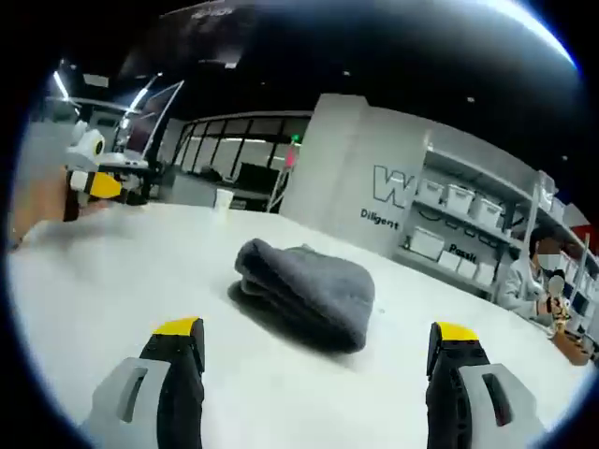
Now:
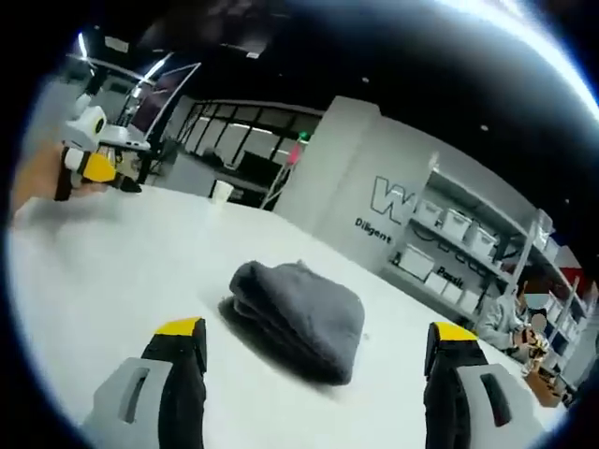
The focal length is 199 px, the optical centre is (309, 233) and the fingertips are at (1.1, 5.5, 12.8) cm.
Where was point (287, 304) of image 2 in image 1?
[291, 274]
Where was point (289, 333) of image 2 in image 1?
[296, 302]
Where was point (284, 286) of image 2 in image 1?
[287, 260]
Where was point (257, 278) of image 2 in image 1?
[261, 254]
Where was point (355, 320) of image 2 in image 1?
[365, 288]
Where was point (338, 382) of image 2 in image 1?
[351, 347]
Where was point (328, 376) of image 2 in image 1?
[340, 342]
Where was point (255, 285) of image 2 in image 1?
[258, 261]
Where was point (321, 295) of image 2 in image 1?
[327, 268]
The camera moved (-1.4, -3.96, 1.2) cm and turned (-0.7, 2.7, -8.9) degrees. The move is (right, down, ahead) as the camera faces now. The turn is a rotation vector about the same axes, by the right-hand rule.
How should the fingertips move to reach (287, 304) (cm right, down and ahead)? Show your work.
Same point in image 1: (291, 274)
Lens distortion: too large to triangulate
Estimated depth ≈ 19.8 cm
Right of the camera ≈ -2.3 cm
Down from the camera ≈ 7.4 cm
Offset = (right, down, depth) − fingertips = (-2.3, 7.4, 19.8) − (1.1, 5.5, 12.8) = (-3.4, 1.9, 7.0) cm
Between the fingers? no
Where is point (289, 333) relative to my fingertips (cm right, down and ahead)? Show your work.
Same point in image 1: (296, 302)
Lens distortion: too large to triangulate
Estimated depth ≈ 19.6 cm
Right of the camera ≈ -2.2 cm
Down from the camera ≈ 10.9 cm
Offset = (right, down, depth) − fingertips = (-2.2, 10.9, 19.6) − (1.1, 5.5, 12.8) = (-3.3, 5.4, 6.8) cm
Between the fingers? no
